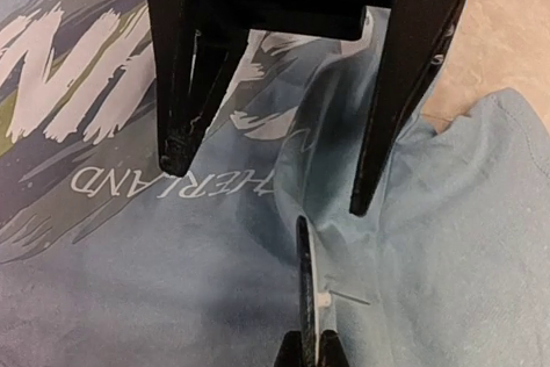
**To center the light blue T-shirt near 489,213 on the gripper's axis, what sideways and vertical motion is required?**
right 8.9 centimetres, down 2.4 centimetres

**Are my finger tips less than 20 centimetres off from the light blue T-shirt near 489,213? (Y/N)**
Y

